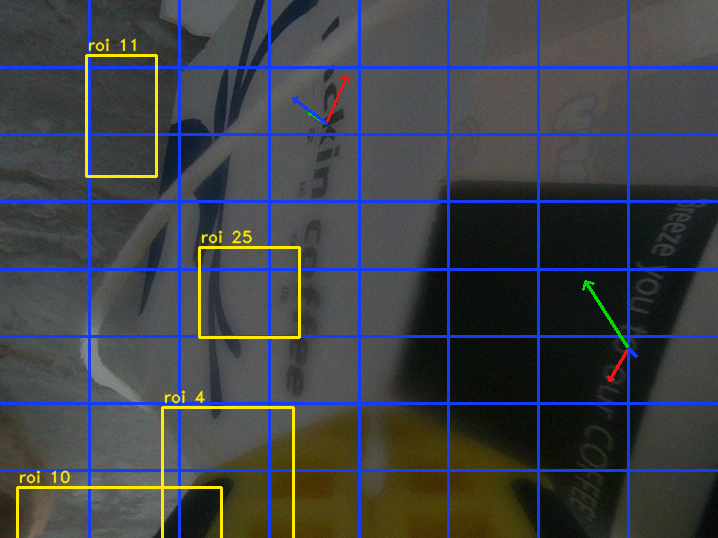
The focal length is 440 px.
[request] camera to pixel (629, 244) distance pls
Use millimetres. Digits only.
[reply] 77
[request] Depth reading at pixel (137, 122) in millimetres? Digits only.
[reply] 345
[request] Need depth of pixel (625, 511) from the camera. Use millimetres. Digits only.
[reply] 69
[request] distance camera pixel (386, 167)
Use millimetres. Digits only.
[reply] 100
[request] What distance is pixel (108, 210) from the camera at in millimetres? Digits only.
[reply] 336
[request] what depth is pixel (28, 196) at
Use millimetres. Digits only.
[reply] 318
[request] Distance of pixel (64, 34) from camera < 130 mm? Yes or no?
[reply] No.
